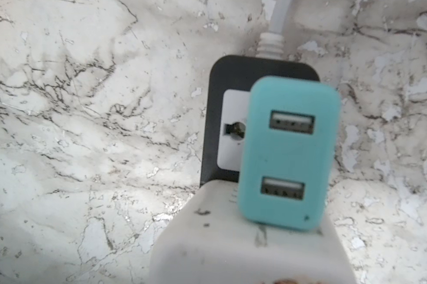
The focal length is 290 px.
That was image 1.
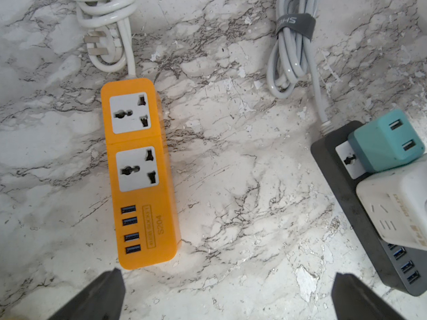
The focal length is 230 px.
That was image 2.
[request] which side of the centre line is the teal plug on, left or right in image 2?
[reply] Right
